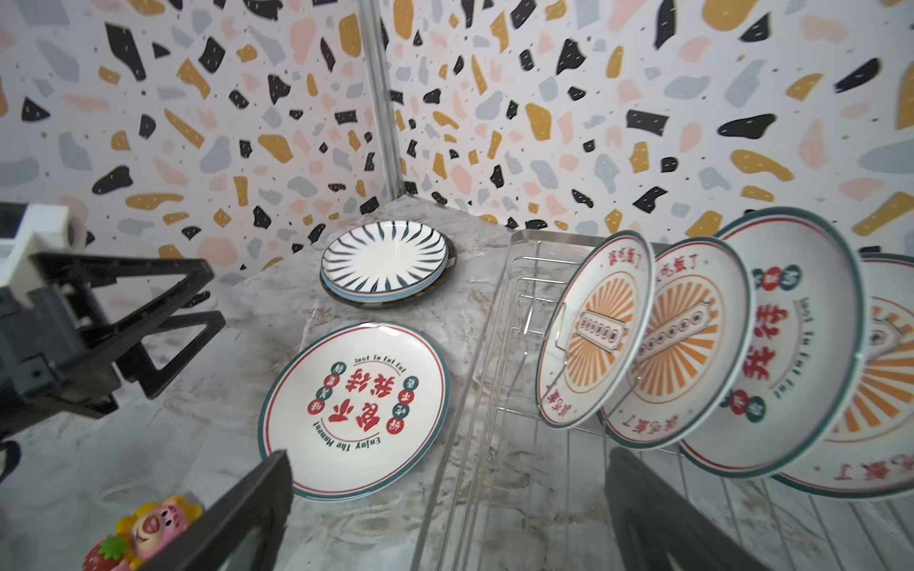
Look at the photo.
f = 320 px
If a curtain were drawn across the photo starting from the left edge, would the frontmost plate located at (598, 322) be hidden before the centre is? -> No.
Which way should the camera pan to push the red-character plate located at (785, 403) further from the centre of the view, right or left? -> Left.
